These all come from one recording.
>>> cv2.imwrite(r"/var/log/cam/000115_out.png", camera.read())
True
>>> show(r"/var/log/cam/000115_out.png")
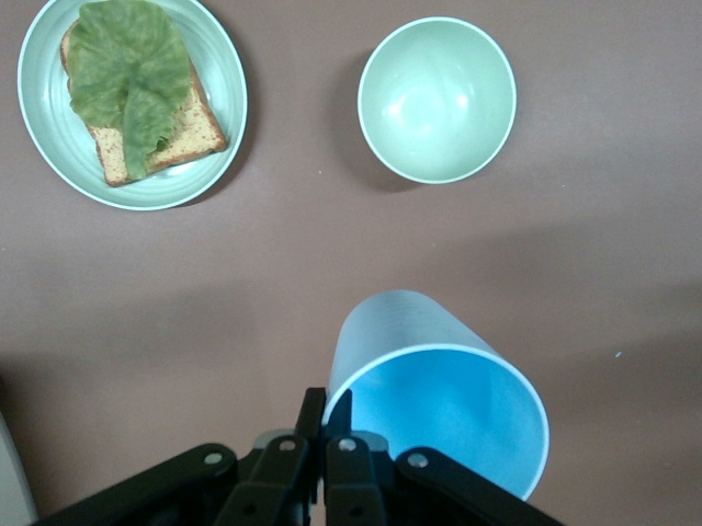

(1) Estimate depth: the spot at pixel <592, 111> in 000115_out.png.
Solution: Roughly 41.6 cm
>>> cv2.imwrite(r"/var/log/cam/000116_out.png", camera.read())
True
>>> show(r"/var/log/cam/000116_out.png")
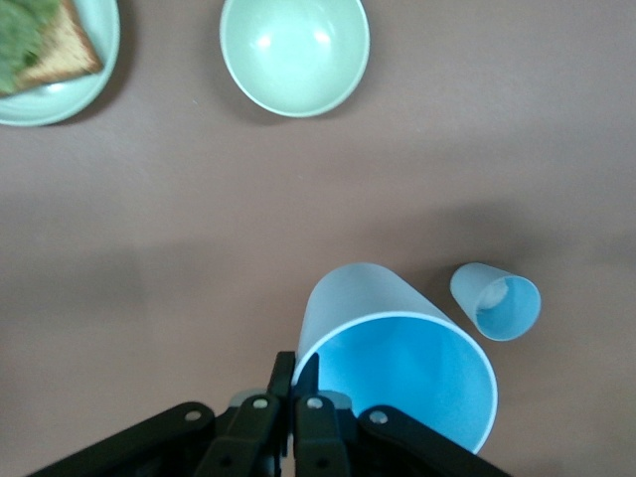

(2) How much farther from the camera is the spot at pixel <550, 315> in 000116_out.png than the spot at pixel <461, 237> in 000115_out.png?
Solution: 8.3 cm
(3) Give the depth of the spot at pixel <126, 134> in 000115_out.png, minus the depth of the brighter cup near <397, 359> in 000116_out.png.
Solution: 15.3 cm
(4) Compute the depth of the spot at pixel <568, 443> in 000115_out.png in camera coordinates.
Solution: Roughly 48.5 cm
